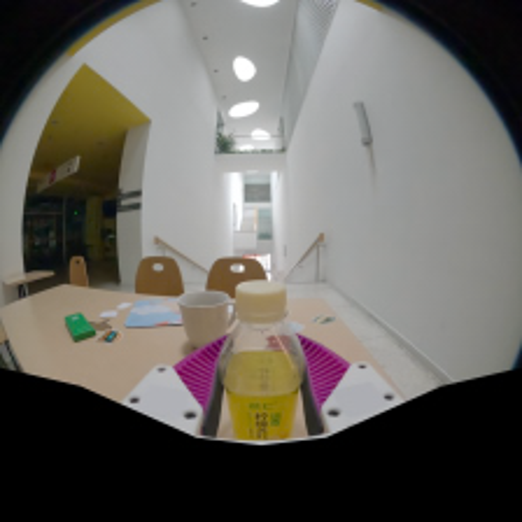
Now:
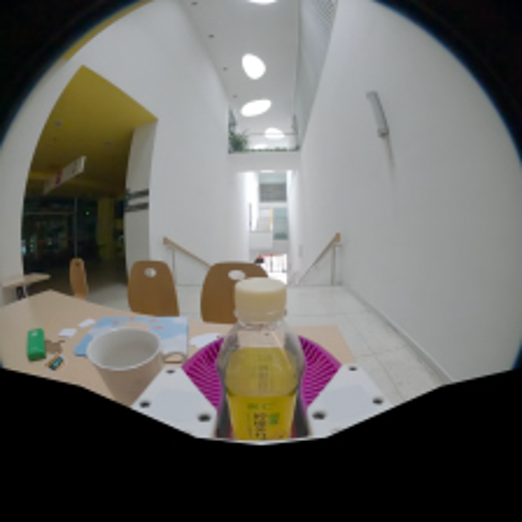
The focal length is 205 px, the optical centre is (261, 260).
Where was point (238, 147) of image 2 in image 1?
[225, 148]
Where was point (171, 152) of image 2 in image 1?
[162, 153]
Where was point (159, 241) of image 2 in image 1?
[150, 240]
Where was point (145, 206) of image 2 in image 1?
[138, 206]
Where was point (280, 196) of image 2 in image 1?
[265, 197]
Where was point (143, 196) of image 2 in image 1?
[136, 197]
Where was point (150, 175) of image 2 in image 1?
[143, 176]
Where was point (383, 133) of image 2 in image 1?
[366, 142]
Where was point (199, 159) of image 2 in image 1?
[188, 160]
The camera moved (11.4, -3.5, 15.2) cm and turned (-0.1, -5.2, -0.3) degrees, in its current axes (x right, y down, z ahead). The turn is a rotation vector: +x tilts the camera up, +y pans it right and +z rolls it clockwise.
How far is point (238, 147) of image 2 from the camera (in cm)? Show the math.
In image 1: (225, 148)
Lens distortion: too large to triangulate
Estimated depth ≈ 580.1 cm
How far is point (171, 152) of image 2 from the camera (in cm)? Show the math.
In image 1: (162, 153)
Lens distortion: too large to triangulate
Estimated depth ≈ 316.2 cm
